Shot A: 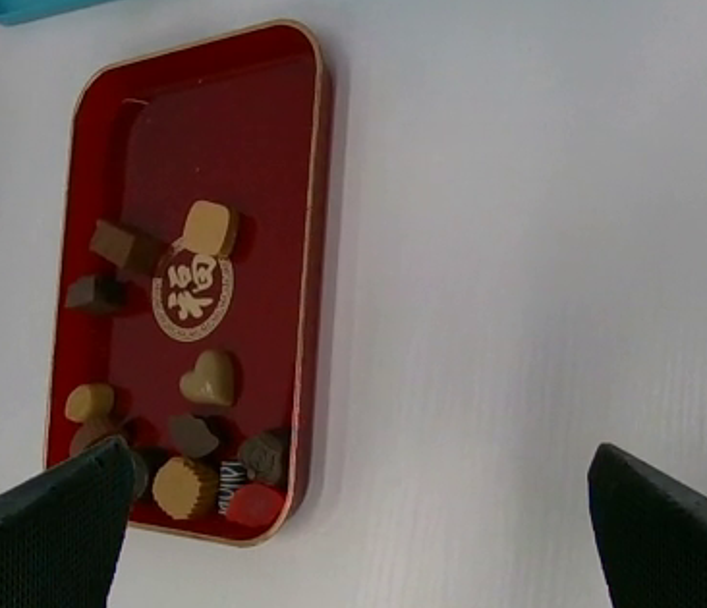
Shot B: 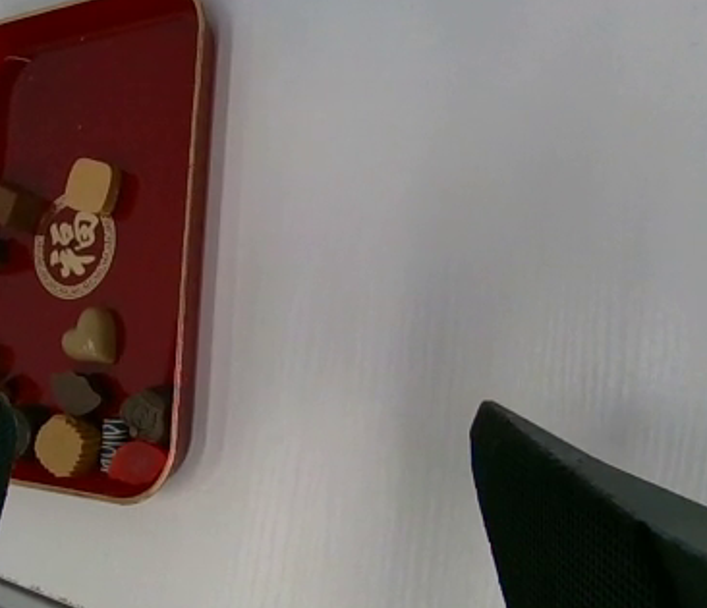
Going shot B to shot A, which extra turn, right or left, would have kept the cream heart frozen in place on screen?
right

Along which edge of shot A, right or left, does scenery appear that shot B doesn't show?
left

